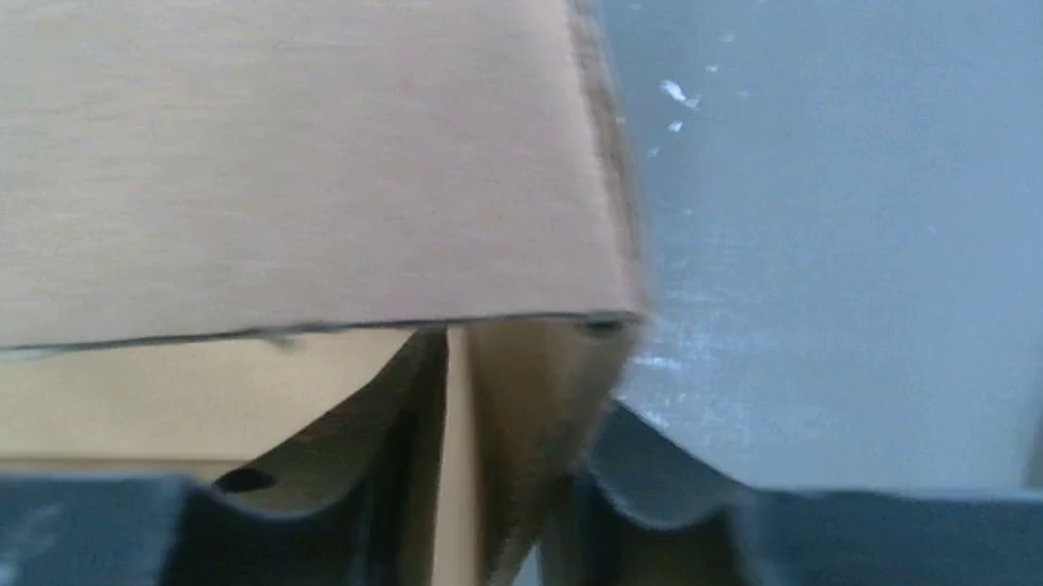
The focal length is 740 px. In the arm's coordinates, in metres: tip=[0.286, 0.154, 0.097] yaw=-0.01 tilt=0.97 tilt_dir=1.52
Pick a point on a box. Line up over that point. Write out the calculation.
Box: pixel (234, 144)
Where the gripper would land: (474, 326)
Error right in the picture ≈ -0.030 m
Error up in the picture ≈ 0.022 m
Picture right, in the arm's axes = (cos(yaw), sin(yaw)) = (cos(-0.01), sin(-0.01)) = (1.000, -0.010)
Picture up, in the arm's axes = (-sin(yaw), cos(yaw)) = (0.010, 1.000)
Move = error right × picture right + error up × picture up = -0.030 × (1.000, -0.010) + 0.022 × (0.010, 1.000) = (-0.030, 0.022) m
Goal = tip + move = (0.286, 0.154) + (-0.030, 0.022) = (0.256, 0.176) m
Length of the move = √((-0.030)² + 0.022²) = 0.037 m
Already lined up (within 0.02 m)? 0.037 ≥ 0.02, so no
